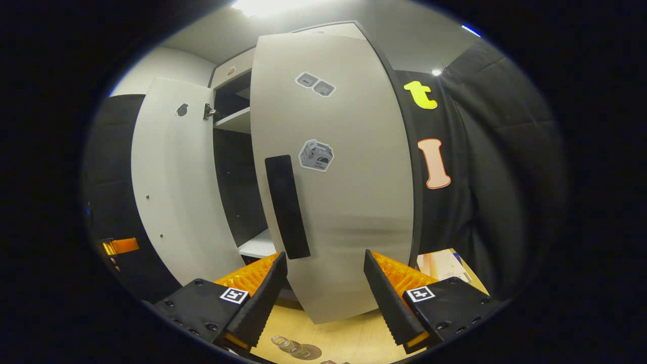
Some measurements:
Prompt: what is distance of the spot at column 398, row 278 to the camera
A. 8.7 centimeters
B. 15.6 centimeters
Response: A.

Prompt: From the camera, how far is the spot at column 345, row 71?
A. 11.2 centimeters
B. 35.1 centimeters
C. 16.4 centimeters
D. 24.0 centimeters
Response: D.

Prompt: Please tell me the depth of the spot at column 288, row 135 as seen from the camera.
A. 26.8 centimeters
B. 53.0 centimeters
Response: A.

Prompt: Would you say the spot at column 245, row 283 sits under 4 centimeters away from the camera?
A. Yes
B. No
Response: B.

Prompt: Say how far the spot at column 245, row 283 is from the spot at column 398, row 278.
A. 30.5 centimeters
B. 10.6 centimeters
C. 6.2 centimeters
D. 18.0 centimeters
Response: B.

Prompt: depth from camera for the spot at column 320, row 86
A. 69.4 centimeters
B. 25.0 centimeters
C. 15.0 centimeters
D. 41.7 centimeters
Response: B.

